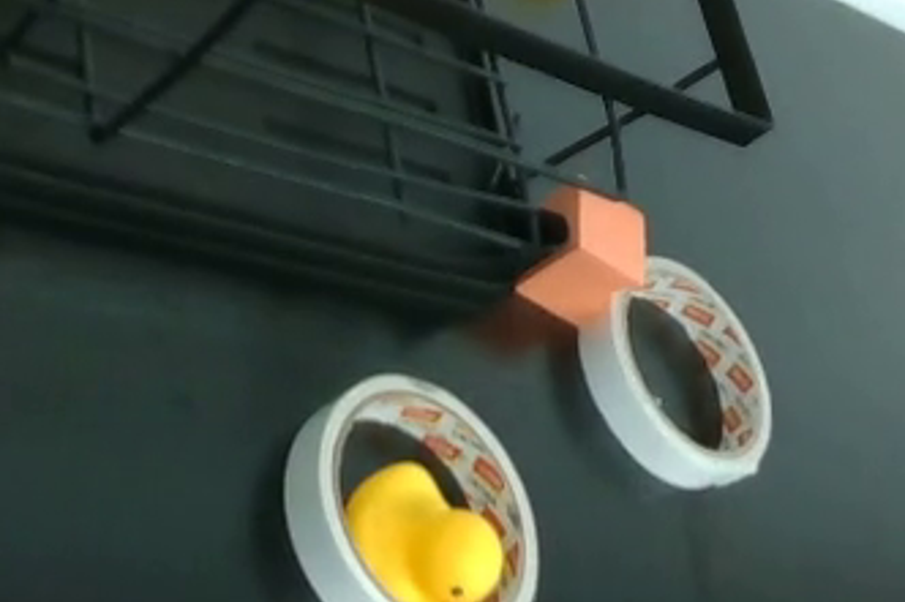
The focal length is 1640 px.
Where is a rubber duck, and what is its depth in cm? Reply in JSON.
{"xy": [426, 537], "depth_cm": 52.6}
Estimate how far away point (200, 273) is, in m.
0.549
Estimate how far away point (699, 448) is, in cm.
65.8
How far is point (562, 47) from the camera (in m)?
0.495
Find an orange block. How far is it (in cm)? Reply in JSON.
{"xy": [590, 249], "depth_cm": 63.0}
